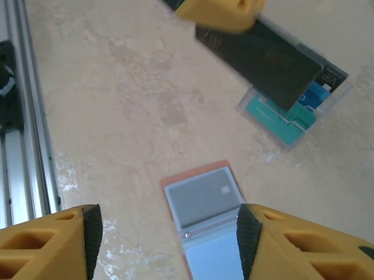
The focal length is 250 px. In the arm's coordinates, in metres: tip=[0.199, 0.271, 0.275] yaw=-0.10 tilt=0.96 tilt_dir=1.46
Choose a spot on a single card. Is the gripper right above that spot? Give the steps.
Single card: at (257, 54)
Going straight down, the gripper lands at: (165, 246)
Error right in the image ≈ 0.051 m
Error up in the image ≈ 0.091 m
Image right, in the arm's axes = (cos(yaw), sin(yaw)) = (cos(-0.10), sin(-0.10)) = (0.995, -0.100)
Image up, in the arm's axes = (-sin(yaw), cos(yaw)) = (0.100, 0.995)
Move = error right × image right + error up × image up = 0.051 × (0.995, -0.100) + 0.091 × (0.100, 0.995) = (0.060, 0.085) m
New position = tip + move = (0.199, 0.271) + (0.060, 0.085) = (0.259, 0.356) m
Length of the move = √(0.060² + 0.085²) = 0.104 m
Lined up (within 0.02 m)? 0.104 ≥ 0.02, so no
